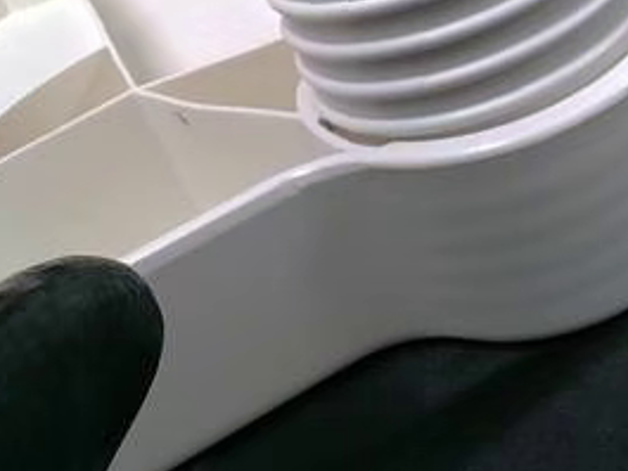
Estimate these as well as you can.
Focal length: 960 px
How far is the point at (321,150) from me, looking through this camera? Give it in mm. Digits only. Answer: 133
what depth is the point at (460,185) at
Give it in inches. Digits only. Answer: 4.7
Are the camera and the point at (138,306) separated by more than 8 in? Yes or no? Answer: no
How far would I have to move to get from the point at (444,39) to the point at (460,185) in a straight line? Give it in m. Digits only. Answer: 0.020
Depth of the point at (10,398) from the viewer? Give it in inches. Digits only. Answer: 2.8
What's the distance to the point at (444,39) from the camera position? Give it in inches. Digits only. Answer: 4.3
